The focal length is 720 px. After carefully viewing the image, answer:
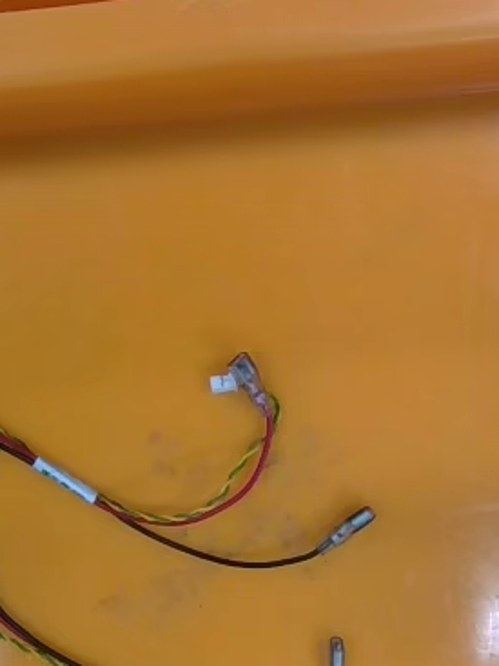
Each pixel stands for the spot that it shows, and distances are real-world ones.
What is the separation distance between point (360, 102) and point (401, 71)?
47mm

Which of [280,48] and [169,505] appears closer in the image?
[280,48]

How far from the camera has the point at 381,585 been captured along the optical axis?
0.247m

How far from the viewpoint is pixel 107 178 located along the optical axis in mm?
211

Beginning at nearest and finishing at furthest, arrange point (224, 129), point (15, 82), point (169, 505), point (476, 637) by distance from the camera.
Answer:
point (15, 82)
point (224, 129)
point (169, 505)
point (476, 637)

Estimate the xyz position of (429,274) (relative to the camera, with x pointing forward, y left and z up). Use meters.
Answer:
(0.225, -0.054, 0.017)

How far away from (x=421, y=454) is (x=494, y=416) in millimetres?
26

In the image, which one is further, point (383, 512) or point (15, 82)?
point (383, 512)

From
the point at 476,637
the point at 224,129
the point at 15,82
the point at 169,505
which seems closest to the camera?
the point at 15,82

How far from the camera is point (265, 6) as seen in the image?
0.146 m

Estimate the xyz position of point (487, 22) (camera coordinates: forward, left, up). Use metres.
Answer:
(0.150, -0.047, 0.062)

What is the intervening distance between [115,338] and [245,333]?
1.60 inches

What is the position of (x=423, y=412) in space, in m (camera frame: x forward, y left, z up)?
(0.234, -0.055, -0.026)

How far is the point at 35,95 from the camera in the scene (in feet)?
0.495

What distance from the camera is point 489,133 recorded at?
0.218 metres

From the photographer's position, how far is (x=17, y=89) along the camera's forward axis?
0.147 meters

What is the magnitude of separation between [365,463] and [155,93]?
5.31 inches

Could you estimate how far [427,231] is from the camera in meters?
0.222

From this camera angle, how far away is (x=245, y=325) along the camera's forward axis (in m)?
0.223

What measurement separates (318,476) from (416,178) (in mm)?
98

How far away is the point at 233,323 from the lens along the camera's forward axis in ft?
0.732

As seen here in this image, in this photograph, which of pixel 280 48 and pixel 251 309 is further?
pixel 251 309

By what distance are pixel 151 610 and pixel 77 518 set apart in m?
0.043
